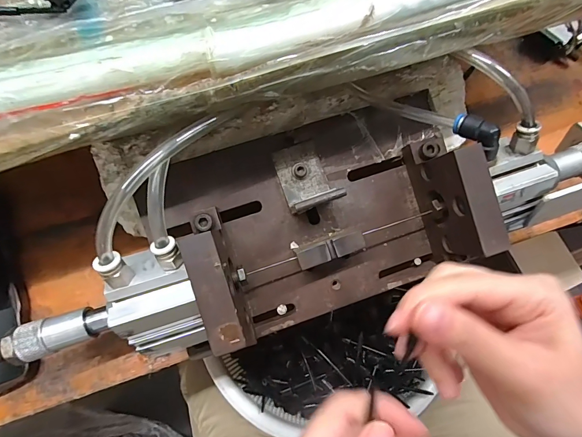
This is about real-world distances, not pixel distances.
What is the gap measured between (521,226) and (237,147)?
226 millimetres

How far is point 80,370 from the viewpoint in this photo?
0.282 m

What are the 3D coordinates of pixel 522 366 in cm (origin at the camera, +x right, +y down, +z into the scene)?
(10.1, 6.4, 14.2)

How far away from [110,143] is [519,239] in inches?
14.33

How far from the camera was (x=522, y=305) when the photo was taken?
157 millimetres

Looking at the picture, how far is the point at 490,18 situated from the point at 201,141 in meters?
0.215

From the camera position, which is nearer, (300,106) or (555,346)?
(555,346)

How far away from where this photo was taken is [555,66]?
362 mm

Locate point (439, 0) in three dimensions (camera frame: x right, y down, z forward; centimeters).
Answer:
(8.4, -12.2, 19.2)

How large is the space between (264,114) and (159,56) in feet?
0.392

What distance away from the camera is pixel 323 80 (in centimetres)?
20.4

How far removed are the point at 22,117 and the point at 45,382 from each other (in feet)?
0.705

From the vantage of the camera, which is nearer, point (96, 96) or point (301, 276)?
point (96, 96)

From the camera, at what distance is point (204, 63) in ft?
0.590

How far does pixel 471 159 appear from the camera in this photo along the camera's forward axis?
209 millimetres

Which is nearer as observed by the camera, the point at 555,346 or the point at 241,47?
the point at 555,346

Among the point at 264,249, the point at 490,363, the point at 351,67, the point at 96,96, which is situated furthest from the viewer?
the point at 264,249

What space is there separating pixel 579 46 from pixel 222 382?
56.2 centimetres

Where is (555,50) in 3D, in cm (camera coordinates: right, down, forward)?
(27.8, -17.5, 35.0)

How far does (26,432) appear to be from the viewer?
575 mm

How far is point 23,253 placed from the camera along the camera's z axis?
310 millimetres

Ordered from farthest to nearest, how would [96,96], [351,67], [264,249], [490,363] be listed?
[264,249]
[351,67]
[96,96]
[490,363]

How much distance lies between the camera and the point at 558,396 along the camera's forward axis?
0.463 feet
